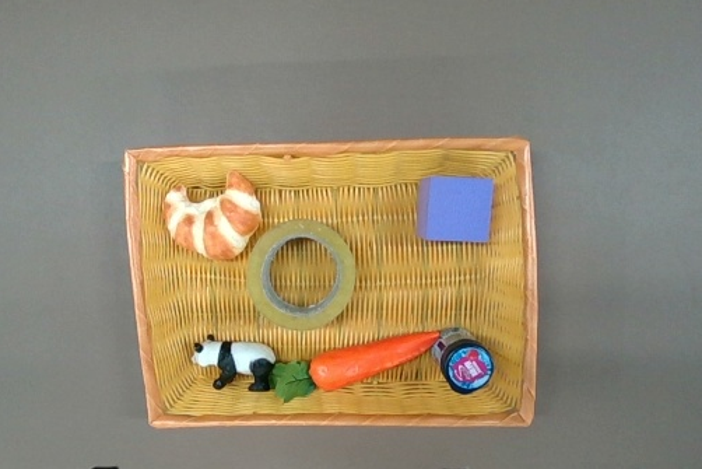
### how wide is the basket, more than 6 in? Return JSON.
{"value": true}

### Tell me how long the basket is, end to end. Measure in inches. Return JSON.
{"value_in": 15.6}

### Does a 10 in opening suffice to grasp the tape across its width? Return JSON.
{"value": true}

